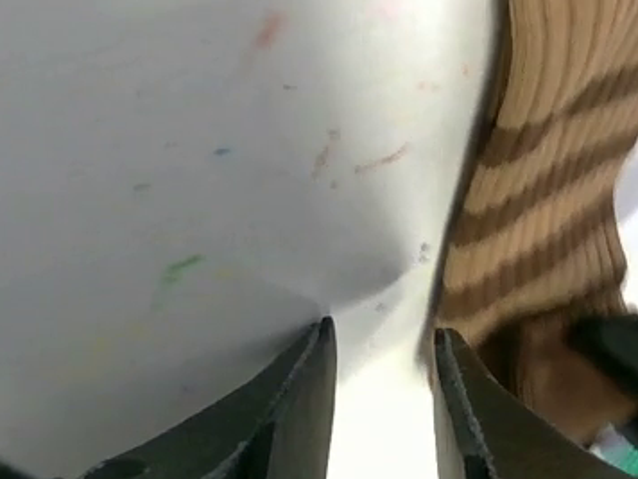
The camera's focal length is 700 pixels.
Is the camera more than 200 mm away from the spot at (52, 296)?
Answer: no
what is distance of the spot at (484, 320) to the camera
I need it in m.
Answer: 0.193 m
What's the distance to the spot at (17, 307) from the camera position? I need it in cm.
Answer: 9.6 cm
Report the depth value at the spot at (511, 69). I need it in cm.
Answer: 13.8 cm
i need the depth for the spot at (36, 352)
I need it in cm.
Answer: 10.2 cm
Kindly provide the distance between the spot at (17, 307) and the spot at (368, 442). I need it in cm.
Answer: 13.0 cm
